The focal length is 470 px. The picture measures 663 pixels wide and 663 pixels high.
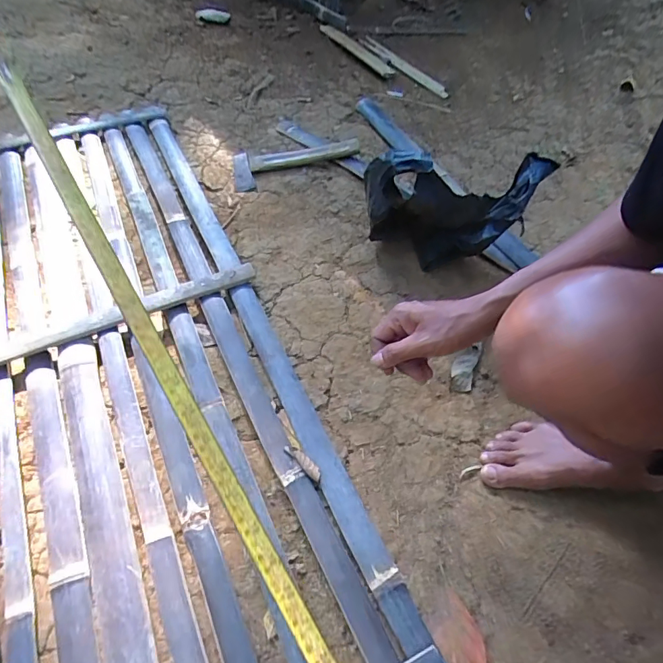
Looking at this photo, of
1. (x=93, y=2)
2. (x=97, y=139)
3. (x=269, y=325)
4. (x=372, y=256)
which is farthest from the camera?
(x=93, y=2)

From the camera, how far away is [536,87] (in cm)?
112.7

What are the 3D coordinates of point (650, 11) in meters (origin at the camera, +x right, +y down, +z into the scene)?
(0.856, -0.860, 1.262)

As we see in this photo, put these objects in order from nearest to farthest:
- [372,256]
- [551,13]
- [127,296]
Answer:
1. [127,296]
2. [372,256]
3. [551,13]

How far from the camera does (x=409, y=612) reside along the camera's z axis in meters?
0.531

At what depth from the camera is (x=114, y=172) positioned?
100.6 centimetres

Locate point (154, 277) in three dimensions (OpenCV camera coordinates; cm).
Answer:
(-31.6, -9.7, 84.0)

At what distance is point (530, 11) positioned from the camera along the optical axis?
130.6 centimetres

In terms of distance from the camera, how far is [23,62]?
1.300m

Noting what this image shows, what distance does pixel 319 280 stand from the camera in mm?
825

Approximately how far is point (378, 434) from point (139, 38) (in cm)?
135.9

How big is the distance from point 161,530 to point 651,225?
60.4 cm

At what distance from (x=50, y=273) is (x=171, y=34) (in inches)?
35.05

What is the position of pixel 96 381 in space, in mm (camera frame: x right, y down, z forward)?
(-354, 76, 707)

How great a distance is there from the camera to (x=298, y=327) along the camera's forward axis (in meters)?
0.773

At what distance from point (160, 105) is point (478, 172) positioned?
30.19 inches

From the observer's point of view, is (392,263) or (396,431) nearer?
(396,431)

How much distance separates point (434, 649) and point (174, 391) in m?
0.404

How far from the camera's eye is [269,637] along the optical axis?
20.87 inches

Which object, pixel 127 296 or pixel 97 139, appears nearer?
pixel 127 296

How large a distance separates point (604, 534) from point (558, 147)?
774 millimetres

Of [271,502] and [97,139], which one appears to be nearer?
[271,502]

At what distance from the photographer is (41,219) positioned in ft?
2.924
